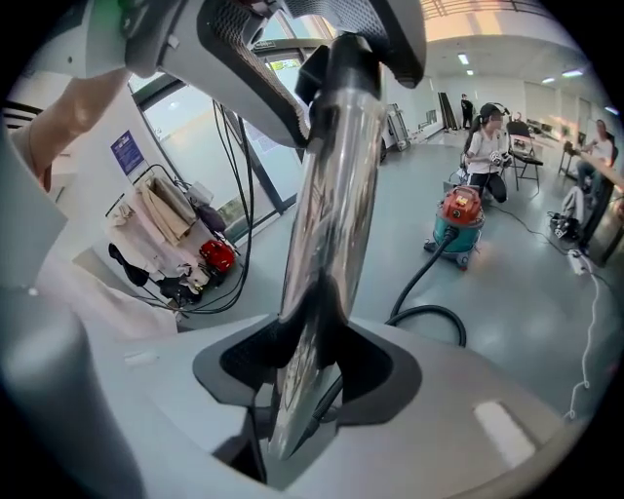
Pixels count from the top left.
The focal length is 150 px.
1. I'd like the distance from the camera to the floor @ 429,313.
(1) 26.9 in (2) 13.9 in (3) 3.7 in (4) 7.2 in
(1) 26.9 in
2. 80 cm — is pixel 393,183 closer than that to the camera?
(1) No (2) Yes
(1) No
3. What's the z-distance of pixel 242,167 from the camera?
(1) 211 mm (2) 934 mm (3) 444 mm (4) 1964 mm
(4) 1964 mm
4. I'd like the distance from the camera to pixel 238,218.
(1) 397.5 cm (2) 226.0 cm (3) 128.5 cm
(2) 226.0 cm
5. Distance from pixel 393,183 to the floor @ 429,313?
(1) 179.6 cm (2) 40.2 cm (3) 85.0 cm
(1) 179.6 cm
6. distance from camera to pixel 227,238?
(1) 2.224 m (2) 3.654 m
(1) 2.224 m
